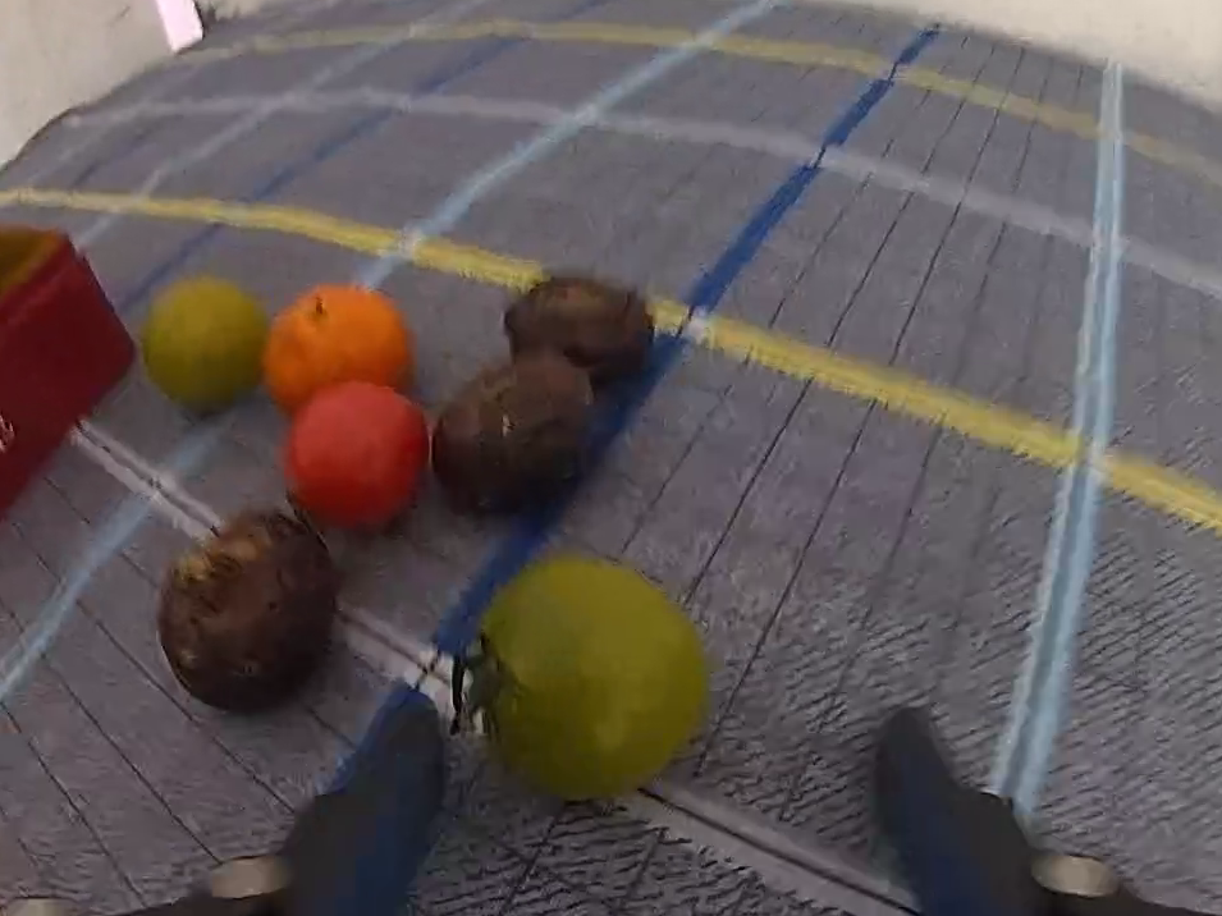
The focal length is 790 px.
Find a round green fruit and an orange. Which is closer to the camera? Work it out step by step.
Round green fruit: at (587, 667), depth ≈ 10.5 cm
Orange: at (339, 331), depth ≈ 16.6 cm
Comparison: 10.5 < 16.6
Closer: round green fruit
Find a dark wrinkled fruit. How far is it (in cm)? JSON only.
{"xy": [247, 609], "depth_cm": 12.6}
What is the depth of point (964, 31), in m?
0.361
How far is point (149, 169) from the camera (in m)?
0.330
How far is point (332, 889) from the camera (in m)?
0.071
